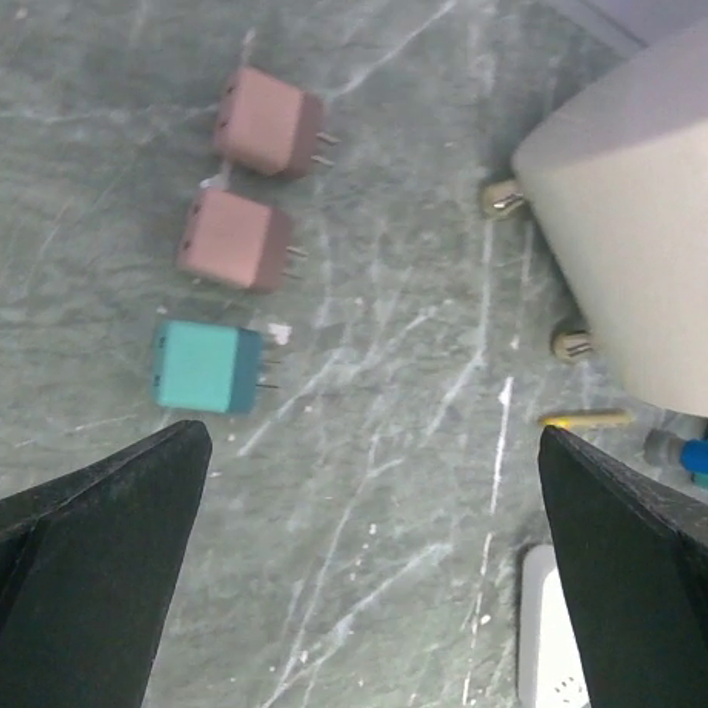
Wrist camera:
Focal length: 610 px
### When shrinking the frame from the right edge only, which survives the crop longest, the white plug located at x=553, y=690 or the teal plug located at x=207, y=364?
The teal plug.

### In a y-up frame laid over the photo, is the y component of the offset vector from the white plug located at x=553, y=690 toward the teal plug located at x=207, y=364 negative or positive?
Positive.

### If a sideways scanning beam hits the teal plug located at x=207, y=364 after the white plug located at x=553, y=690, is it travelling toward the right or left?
Left.

